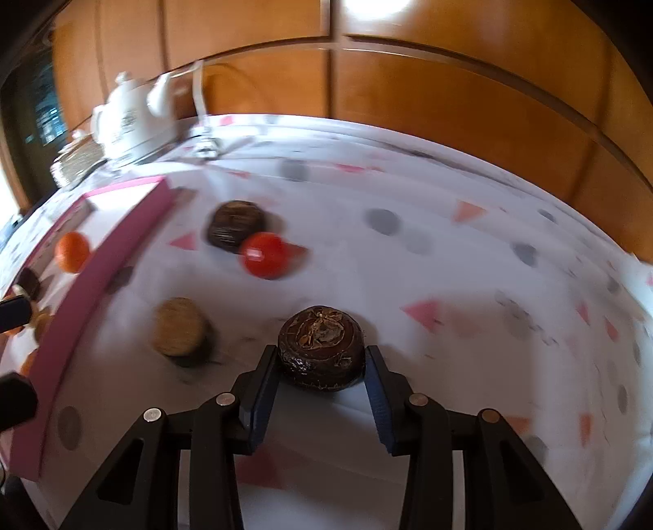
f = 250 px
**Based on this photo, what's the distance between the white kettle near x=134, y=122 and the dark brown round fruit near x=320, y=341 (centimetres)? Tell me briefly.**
Roughly 43.5 cm in a straight line.

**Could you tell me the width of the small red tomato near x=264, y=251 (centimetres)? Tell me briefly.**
About 3.0 cm, judging by the image.

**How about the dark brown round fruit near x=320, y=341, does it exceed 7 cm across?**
No.

